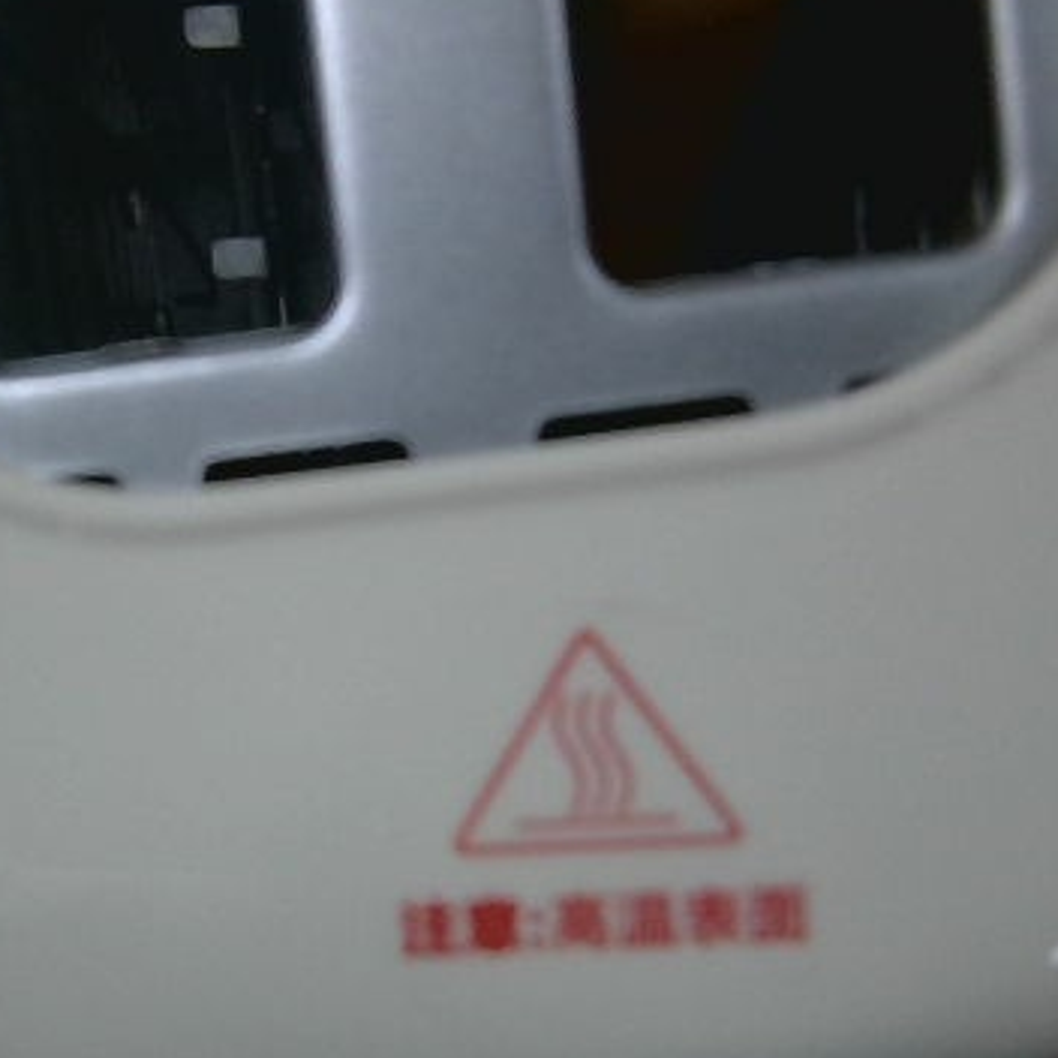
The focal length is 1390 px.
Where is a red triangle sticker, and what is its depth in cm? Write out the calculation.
Location: (596, 773)
Edges: (592, 632), (601, 848)
Apparent span = √((601 − 592)² + (848 − 632)²) = 216 px
Actual span ≈ 1.4 cm
Depth = focal length × actual span / apparent span = 1390 × 1.4 / 216 = 9.0 cm
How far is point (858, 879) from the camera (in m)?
0.088
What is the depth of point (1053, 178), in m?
0.086
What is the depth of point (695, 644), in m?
0.087
